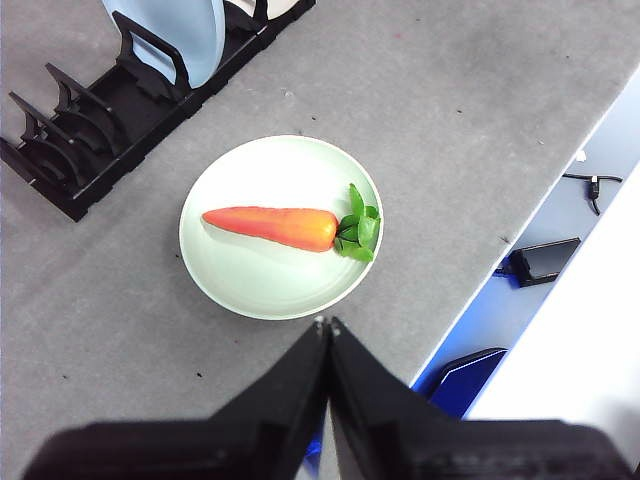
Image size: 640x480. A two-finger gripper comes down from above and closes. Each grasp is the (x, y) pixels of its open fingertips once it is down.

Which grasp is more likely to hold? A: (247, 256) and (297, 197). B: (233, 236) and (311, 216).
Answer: A

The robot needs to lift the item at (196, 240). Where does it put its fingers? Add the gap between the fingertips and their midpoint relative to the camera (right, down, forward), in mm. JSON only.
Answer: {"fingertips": [[271, 251], [306, 205]], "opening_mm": 60, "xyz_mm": [-39, -13, 460]}

